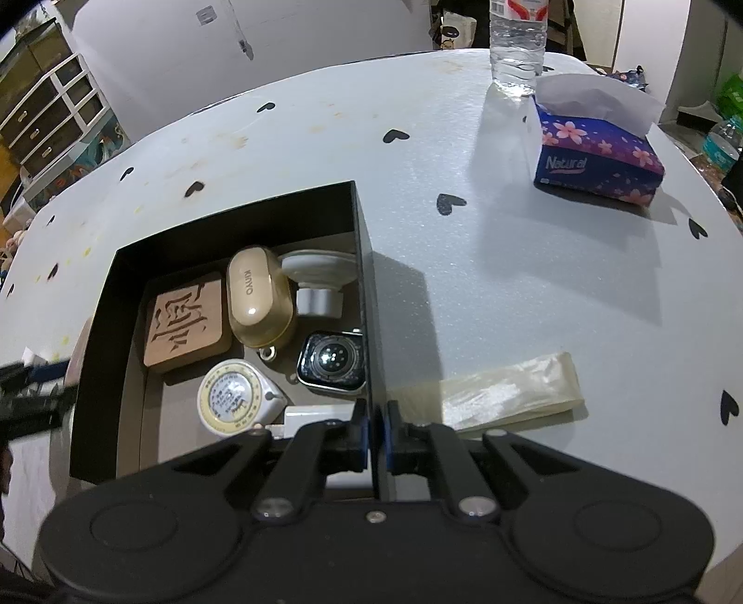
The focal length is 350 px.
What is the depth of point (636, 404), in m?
0.172
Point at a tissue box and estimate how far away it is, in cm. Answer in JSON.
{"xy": [599, 158], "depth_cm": 21.0}
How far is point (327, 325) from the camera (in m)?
0.226
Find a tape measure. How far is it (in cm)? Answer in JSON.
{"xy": [231, 397], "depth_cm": 19.7}
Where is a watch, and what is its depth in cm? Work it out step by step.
Location: (331, 358)
Opposite edges: (330, 390), (332, 333)
Span in the image = sqrt((332 - 330)^2 + (390 - 333)^2) = 57 px
Actual span ≈ 3.5 cm
Distance from the camera = focal length * actual span / span in the image = 350 * 3.5 / 57 = 21.5 cm
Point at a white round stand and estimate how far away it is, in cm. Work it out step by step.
Location: (320, 270)
Opposite edges: (317, 316), (319, 250)
Span in the image = sqrt((319 - 317)^2 + (316 - 250)^2) = 66 px
Actual span ≈ 3.9 cm
Distance from the camera = focal length * actual span / span in the image = 350 * 3.9 / 66 = 20.7 cm
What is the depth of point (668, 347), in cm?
18.2
